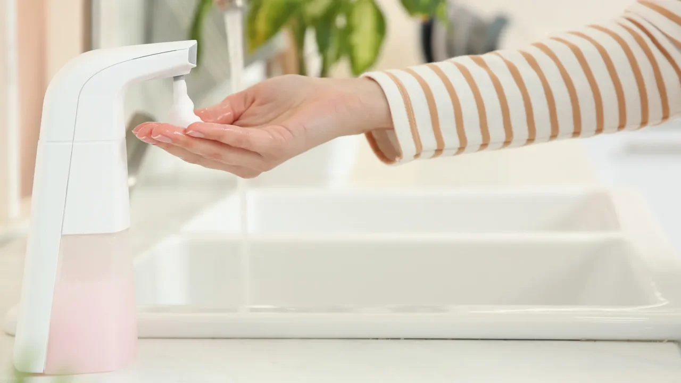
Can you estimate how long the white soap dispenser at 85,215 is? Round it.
roughly 22 cm
